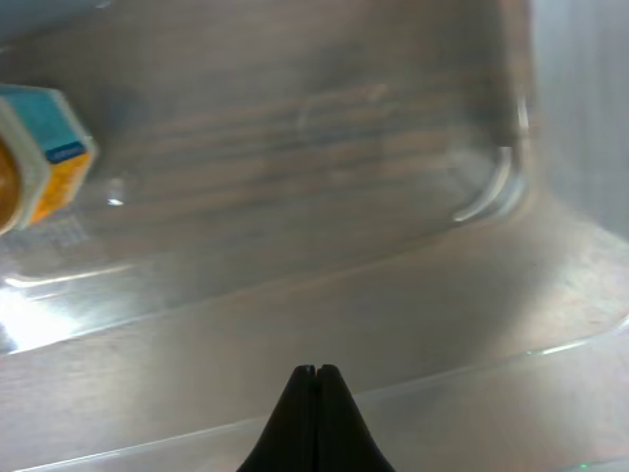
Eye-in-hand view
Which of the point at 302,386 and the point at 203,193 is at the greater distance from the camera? I think the point at 203,193.
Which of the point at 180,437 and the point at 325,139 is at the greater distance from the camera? I think the point at 180,437.
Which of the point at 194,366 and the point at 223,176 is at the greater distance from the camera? I think the point at 194,366.
